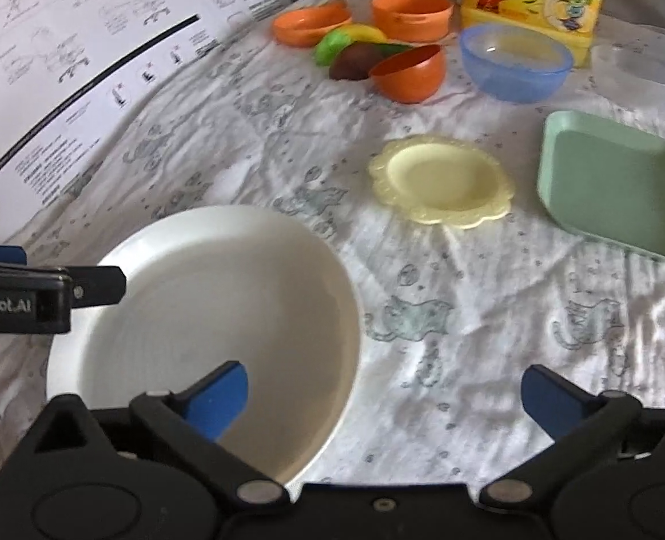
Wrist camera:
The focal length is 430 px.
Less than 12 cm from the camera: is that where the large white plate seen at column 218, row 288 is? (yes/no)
No.
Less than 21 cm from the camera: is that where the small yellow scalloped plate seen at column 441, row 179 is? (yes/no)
No.
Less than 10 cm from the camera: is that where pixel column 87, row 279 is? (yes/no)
No.
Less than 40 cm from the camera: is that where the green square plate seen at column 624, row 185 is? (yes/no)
Yes.
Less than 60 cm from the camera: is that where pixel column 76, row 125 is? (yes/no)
Yes.
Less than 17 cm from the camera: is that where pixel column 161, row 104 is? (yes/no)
No.
